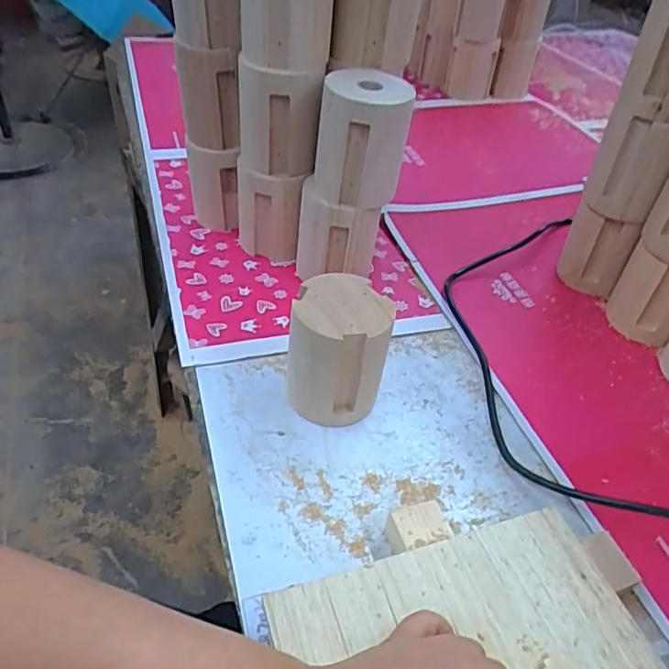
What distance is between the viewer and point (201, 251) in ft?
2.106

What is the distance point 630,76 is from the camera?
51.7 cm

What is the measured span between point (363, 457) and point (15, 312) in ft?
4.579

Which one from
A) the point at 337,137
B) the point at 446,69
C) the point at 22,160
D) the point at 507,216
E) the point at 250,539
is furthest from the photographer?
the point at 22,160

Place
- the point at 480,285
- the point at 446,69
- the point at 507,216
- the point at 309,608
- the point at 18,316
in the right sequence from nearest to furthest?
1. the point at 309,608
2. the point at 480,285
3. the point at 507,216
4. the point at 446,69
5. the point at 18,316

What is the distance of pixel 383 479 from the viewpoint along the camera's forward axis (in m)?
0.442

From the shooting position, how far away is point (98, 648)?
25.0 cm

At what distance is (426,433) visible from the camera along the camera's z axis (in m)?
0.482

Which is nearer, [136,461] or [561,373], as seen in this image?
[561,373]

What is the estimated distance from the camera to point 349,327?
1.371ft

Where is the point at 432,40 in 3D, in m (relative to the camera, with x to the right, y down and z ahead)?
(0.191, -0.574, 1.121)

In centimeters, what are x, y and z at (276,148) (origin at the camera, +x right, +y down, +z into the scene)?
(-5.7, -18.2, 56.1)

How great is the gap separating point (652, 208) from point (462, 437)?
295mm

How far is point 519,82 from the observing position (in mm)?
1101

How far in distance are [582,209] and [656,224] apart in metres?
0.088

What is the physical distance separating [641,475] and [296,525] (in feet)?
0.944

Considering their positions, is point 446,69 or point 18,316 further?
point 18,316

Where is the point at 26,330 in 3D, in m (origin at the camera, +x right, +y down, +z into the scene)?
(-0.798, -0.011, 1.484)

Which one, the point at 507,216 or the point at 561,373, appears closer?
the point at 561,373

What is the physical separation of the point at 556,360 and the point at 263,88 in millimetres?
388

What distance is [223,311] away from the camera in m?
0.564

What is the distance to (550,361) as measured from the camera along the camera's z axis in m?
0.565

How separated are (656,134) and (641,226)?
0.093 m
